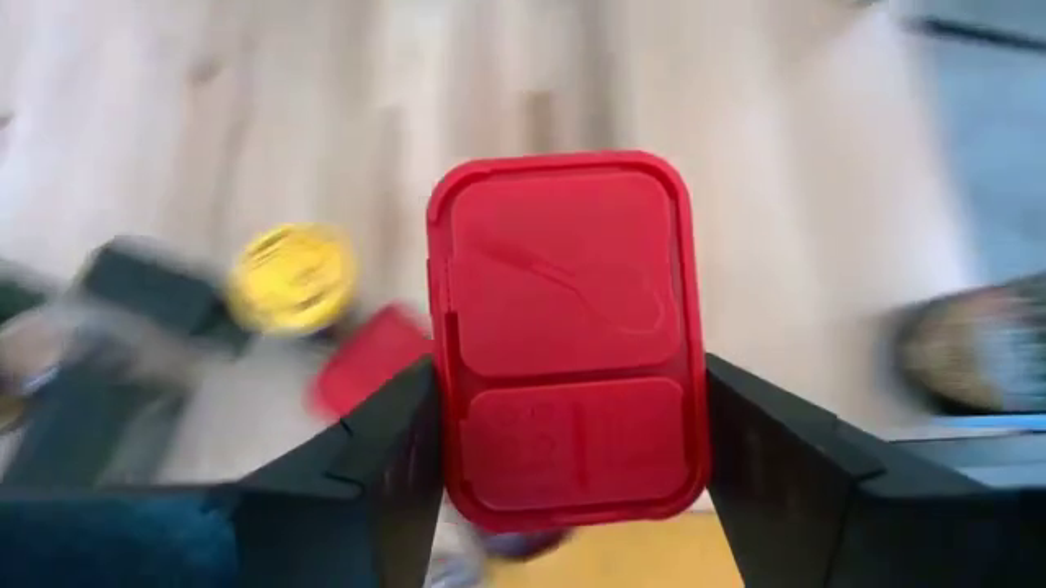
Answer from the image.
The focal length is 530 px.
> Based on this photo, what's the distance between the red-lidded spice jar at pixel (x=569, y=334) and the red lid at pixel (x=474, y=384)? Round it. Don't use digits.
Two centimetres.
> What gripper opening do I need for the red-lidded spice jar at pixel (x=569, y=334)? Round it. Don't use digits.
Five centimetres.
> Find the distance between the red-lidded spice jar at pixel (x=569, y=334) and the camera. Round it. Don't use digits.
Nine centimetres.
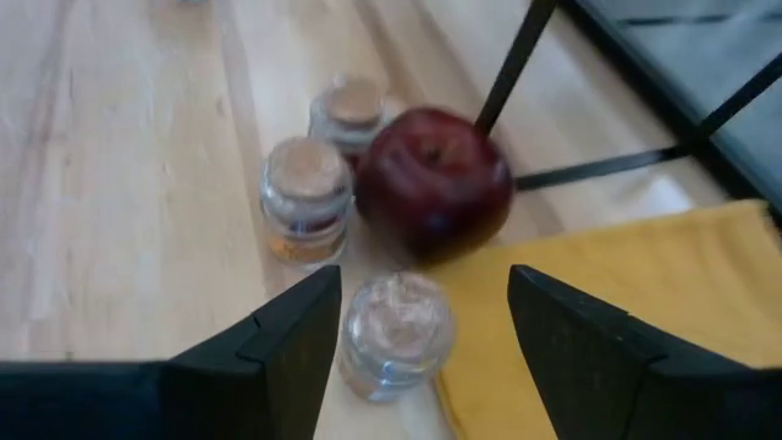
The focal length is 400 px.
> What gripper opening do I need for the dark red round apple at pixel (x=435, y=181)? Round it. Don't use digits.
Six centimetres.
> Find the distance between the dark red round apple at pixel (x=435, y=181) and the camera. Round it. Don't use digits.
Fifteen centimetres.
